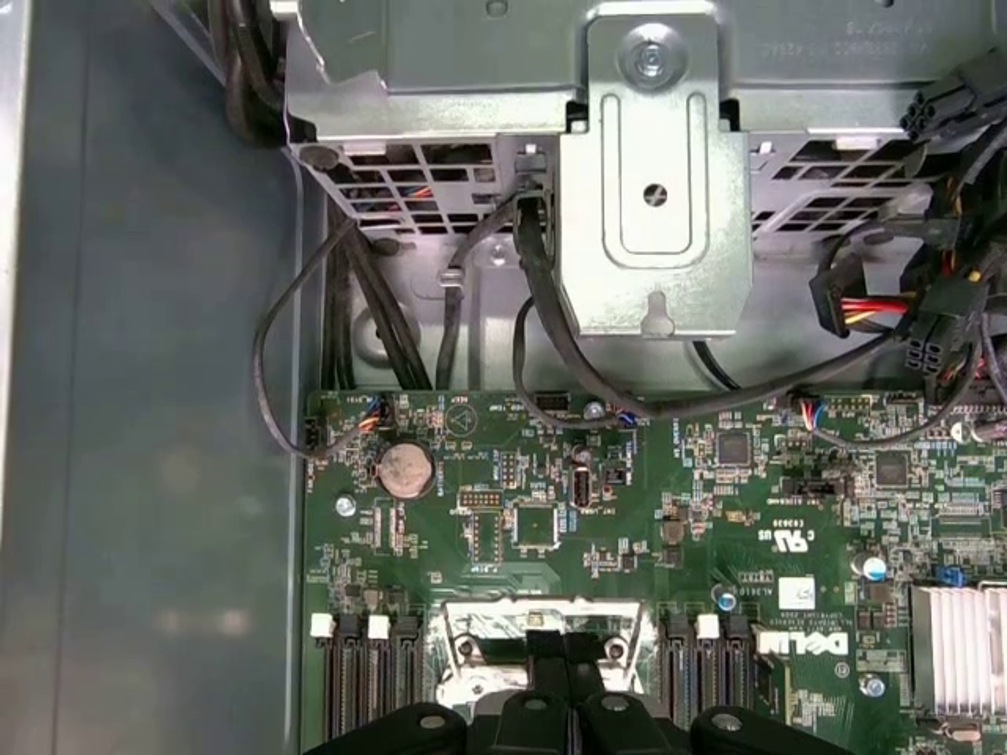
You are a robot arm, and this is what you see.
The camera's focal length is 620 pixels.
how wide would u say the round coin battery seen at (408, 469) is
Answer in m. Just about 0.022 m.
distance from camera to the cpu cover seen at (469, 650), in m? Its depth is about 0.229 m.
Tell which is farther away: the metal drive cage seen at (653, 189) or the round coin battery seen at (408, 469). It's the round coin battery.
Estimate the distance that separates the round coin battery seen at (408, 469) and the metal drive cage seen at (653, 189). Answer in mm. approx 132 mm
